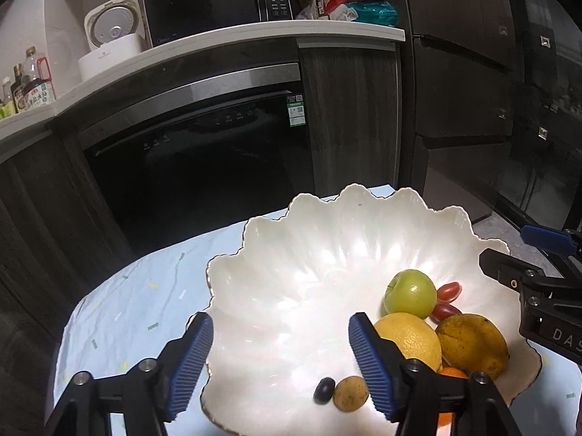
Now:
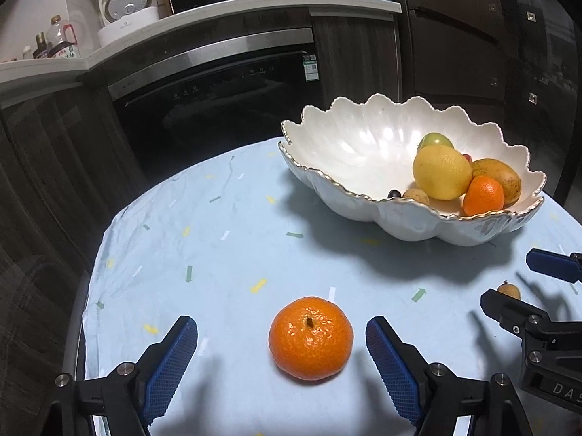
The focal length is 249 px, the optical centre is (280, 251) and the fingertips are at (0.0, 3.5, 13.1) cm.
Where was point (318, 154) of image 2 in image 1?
[259, 288]
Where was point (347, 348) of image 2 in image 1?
out of view
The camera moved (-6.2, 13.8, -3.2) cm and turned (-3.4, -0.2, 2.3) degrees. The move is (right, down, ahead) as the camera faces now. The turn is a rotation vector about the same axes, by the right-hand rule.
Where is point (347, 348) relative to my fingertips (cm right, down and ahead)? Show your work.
In image 1: out of view, so can't triangulate
Depth by eye: about 12.1 cm
Right of the camera: about 3.5 cm
Down from the camera: about 5.1 cm
From the fingertips = (right, down, depth) - fingertips = (3.5, 5.1, 12.1) - (0.0, 3.5, 13.1) = (3.5, 1.6, -1.0) cm
Between the fingers? maybe
